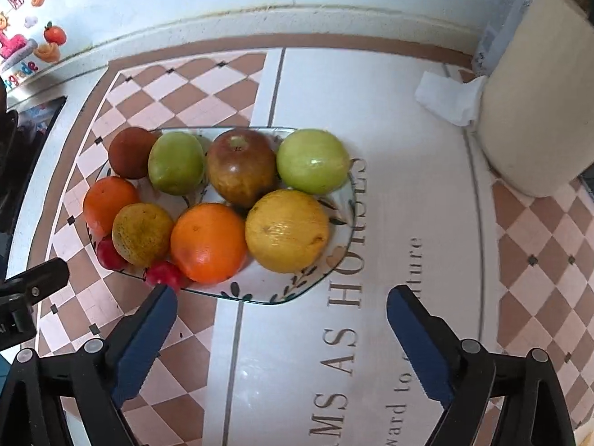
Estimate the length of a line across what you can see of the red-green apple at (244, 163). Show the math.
Physical size ~ 5.6 cm
Edges: (214, 188), (269, 143)
Apparent size = sqrt((269 - 214)**2 + (188 - 143)**2) = 71 px
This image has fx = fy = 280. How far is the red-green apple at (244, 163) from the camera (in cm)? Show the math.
Distance from the camera = focal length * physical size / apparent size = 280 * 5.6 / 71 = 22.1 cm
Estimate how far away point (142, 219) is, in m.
0.201
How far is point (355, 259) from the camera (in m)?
0.234
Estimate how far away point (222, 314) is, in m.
0.232
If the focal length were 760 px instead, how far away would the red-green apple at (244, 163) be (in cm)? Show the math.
Distance from the camera = focal length * physical size / apparent size = 760 * 5.6 / 71 = 59.9 cm
